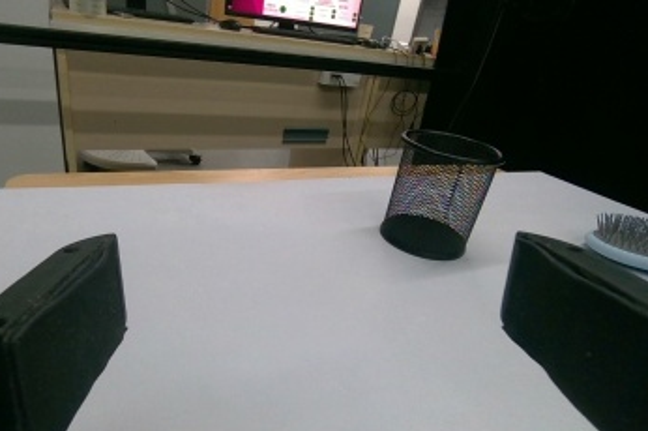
[request] In a depth map coloured red for near and blue for far, would the monitor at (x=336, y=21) be redder than the cup?
[reply] No.
[request] With 12 o'clock as straight ahead, which is closer to the direction of the cup for a viewer at the camera looking where it looks: 3 o'clock or 9 o'clock?
[reply] 3 o'clock.
[request] Sweeping sideways from the photo's centre, which direction gets you to the cup before you hit the edge, right or left?
[reply] Right.
